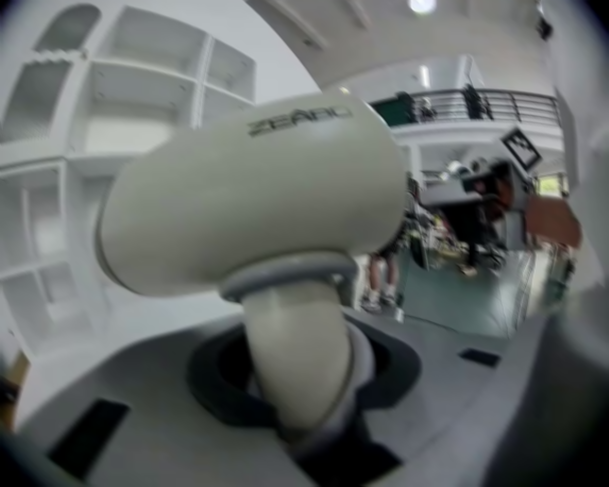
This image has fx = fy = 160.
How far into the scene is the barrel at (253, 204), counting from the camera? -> Approx. 5.2 centimeters.
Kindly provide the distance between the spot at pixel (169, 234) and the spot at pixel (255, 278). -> Approx. 3.9 centimeters.
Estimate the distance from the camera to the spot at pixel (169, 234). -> Approx. 5.2 centimeters.
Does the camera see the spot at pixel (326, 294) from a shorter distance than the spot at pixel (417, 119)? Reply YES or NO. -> YES.
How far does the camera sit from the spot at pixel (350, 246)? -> Approx. 7.1 centimeters.
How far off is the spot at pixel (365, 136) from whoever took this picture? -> Approx. 5.3 centimeters.
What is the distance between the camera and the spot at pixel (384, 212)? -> Approx. 6.4 centimeters.
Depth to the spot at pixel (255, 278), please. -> Approx. 6.3 centimeters.
